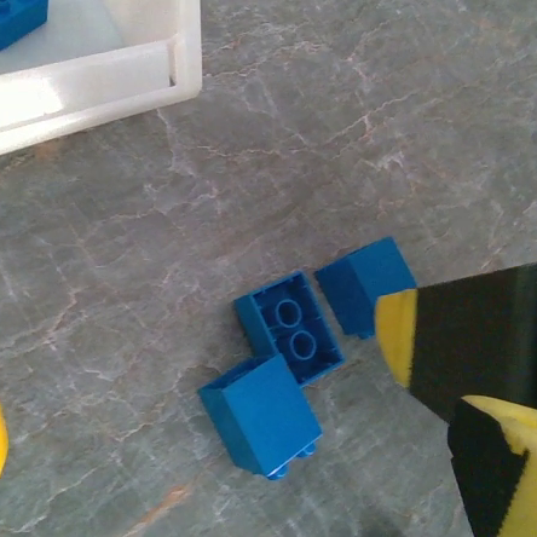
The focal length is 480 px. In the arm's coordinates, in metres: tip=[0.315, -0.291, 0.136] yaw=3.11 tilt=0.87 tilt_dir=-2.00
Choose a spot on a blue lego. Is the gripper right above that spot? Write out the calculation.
Blue lego: pixel (265, 422)
Going straight down, the gripper lands at: (106, 417)
Gap right in the image ≈ 0.058 m
Gap up in the image ≈ -0.003 m
Image right, in the arm's axes = (cos(yaw), sin(yaw)) = (cos(3.11), sin(3.11)) = (-1.000, 0.032)
Image up, in the arm's axes = (-sin(yaw), cos(yaw)) = (-0.032, -1.000)
Move = gap right × image right + gap up × image up = 0.058 × (-1.000, 0.032) + (-0.003) × (-0.032, -1.000) = (-0.058, 0.005) m
Goal = tip + move = (0.315, -0.291) + (-0.058, 0.005) = (0.257, -0.286) m
Distance to move = √((-0.058)² + 0.005²) = 0.058 m
Lined up (within 0.02 m)? 0.058 ≥ 0.02, so no
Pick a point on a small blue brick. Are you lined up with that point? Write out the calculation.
Small blue brick: pixel (370, 273)
Going straight down, the gripper lands at: (106, 417)
Gap right in the image ≈ 0.117 m
Gap up in the image ≈ 0.065 m
Image right, in the arm's axes = (cos(yaw), sin(yaw)) = (cos(3.11), sin(3.11)) = (-1.000, 0.032)
Image up, in the arm's axes = (-sin(yaw), cos(yaw)) = (-0.032, -1.000)
Move = gap right × image right + gap up × image up = 0.117 × (-1.000, 0.032) + 0.065 × (-0.032, -1.000) = (-0.119, -0.061) m
Goal = tip + move = (0.315, -0.291) + (-0.119, -0.061) = (0.196, -0.352) m
Distance to move = √((-0.119)² + (-0.061)²) = 0.134 m
Lined up (within 0.02 m)? 0.134 ≥ 0.02, so no
